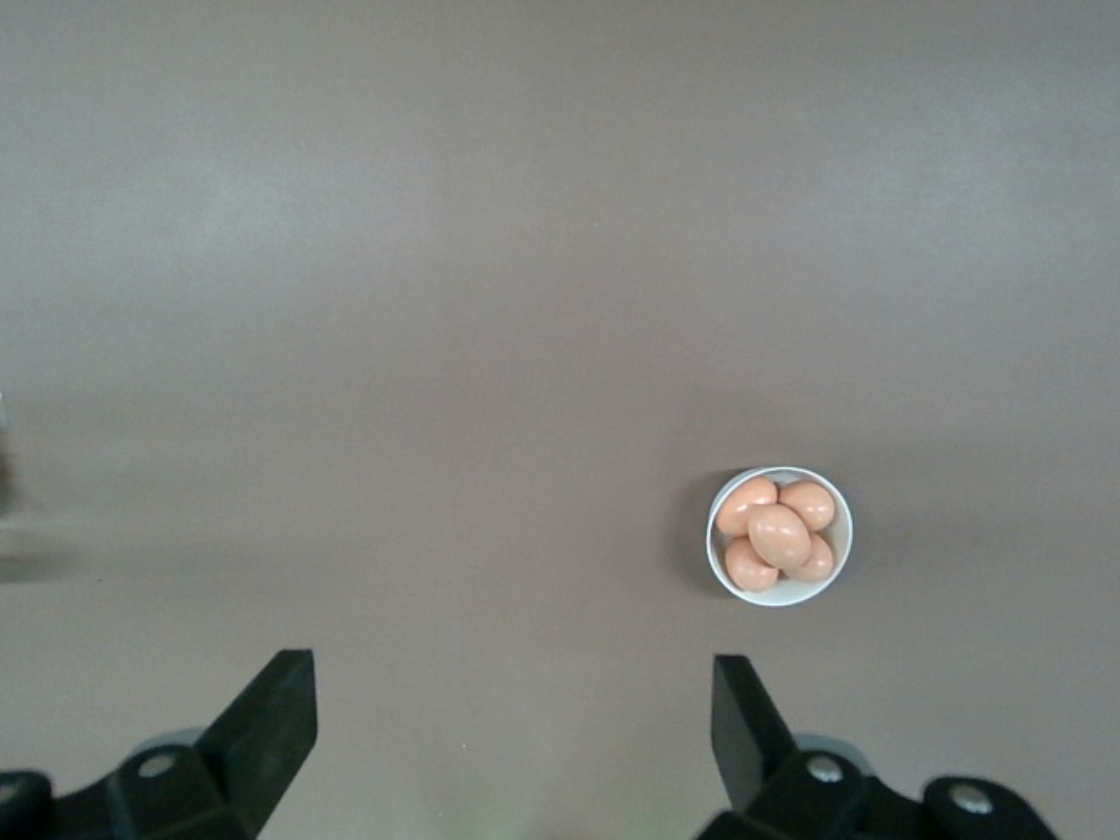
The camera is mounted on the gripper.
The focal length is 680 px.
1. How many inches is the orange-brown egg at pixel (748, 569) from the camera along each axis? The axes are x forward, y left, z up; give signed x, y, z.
(21.4, -5.8, -4.7)
